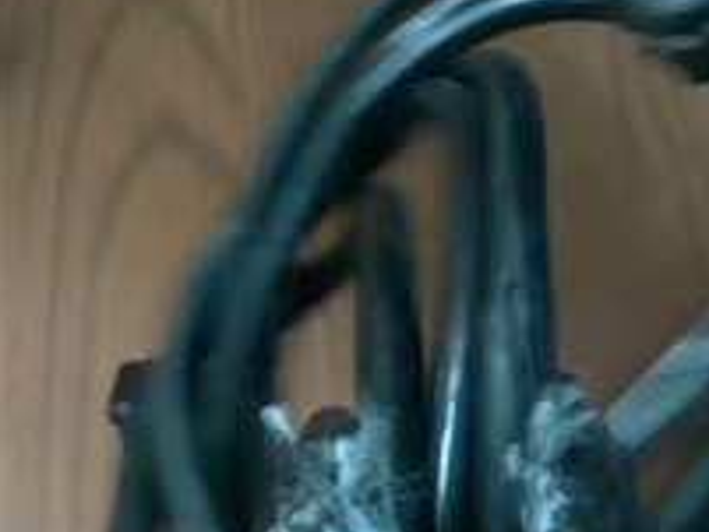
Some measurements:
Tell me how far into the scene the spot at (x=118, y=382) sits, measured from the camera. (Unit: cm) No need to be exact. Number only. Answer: 42
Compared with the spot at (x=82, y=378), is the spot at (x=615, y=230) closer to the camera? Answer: no
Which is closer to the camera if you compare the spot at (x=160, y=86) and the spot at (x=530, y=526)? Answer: spot at (x=530, y=526)
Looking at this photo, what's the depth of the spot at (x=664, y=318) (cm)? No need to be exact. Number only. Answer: 48
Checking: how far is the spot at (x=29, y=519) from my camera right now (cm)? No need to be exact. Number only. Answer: 39
